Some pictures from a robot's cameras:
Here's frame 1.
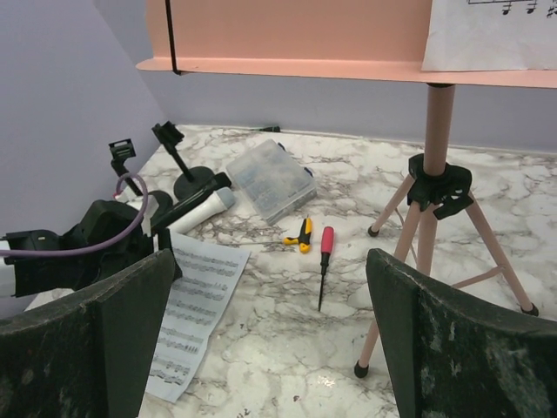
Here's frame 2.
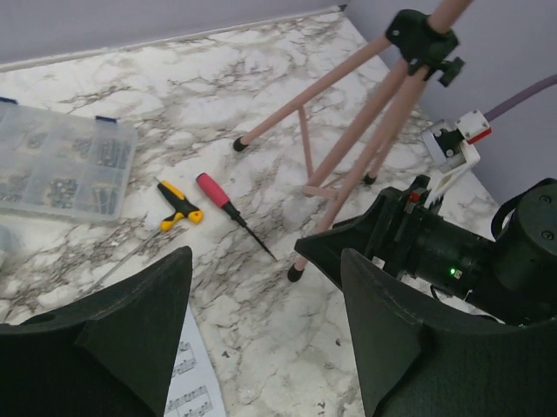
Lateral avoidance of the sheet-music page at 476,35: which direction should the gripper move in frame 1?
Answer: left
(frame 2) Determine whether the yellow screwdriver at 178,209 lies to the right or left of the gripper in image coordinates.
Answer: left
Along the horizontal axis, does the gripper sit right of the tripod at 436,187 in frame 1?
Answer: no
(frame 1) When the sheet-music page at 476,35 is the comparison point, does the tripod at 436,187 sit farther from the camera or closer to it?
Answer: farther
